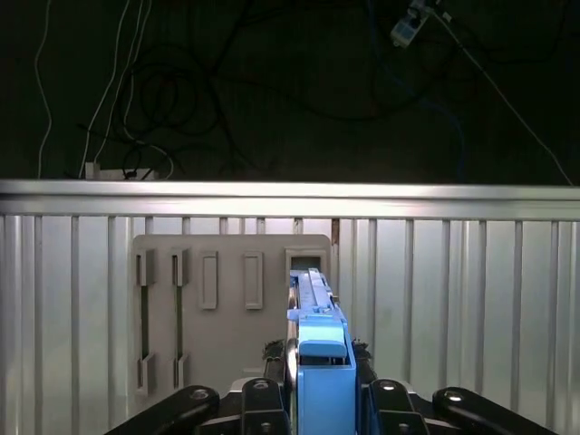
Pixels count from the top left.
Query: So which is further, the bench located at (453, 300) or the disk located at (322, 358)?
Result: bench
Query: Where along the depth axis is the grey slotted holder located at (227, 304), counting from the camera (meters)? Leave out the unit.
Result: 0.374
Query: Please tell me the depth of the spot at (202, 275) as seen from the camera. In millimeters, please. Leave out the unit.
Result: 366
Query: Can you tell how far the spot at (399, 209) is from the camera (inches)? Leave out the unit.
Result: 15.2
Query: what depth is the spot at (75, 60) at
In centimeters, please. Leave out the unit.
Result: 122.6
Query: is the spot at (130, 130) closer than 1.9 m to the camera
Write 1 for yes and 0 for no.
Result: 1
